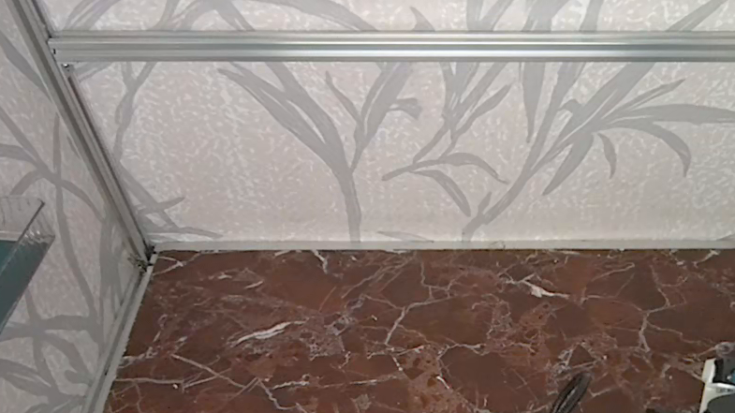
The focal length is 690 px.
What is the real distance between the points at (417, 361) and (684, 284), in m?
0.49
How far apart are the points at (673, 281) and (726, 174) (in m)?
0.20
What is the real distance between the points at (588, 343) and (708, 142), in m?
0.38
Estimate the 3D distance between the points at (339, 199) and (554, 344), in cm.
44.8
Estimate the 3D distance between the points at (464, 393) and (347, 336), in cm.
21.8
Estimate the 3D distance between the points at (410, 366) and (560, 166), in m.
0.42
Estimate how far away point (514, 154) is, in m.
1.14
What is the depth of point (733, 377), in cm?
76.0
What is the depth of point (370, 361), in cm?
108.7
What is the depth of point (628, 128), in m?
1.10
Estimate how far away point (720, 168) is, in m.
1.16
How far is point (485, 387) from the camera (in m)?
1.06
